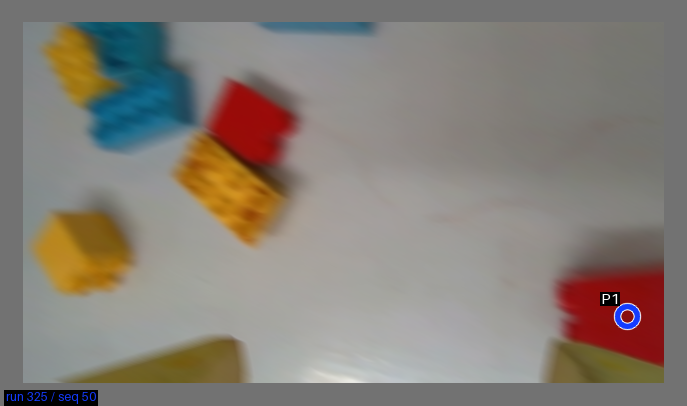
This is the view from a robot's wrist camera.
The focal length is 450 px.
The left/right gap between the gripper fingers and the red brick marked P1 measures 79 mm right.
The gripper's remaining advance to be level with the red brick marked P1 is 51 mm.
